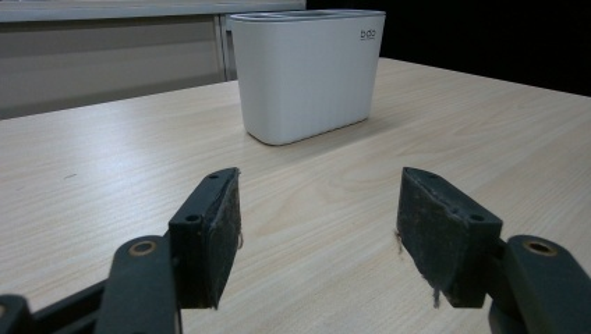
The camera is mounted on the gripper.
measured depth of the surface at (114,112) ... 38.2 cm
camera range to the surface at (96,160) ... 27.1 cm
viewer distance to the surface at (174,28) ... 144.9 cm
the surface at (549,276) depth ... 5.6 cm
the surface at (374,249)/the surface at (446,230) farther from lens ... The surface at (374,249)
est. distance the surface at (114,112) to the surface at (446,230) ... 41.6 cm
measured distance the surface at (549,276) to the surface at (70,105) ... 168.9 cm
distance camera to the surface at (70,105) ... 134.1 cm
